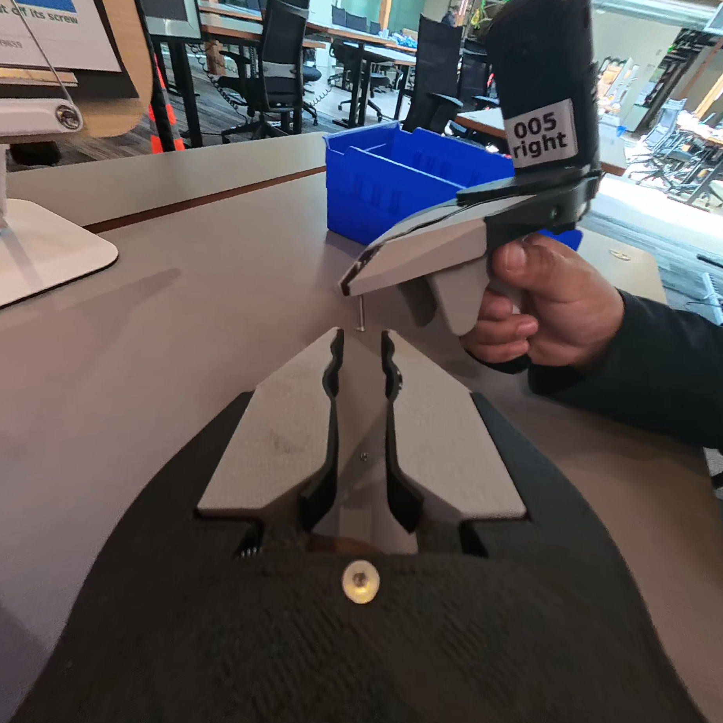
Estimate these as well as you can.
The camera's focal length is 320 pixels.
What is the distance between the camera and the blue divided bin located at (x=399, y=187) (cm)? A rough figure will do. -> 33 cm
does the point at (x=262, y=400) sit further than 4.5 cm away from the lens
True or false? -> True
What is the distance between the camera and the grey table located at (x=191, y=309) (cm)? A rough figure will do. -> 27 cm
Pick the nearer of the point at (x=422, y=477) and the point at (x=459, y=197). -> The point at (x=422, y=477)
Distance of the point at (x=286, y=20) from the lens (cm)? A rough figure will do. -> 216 cm
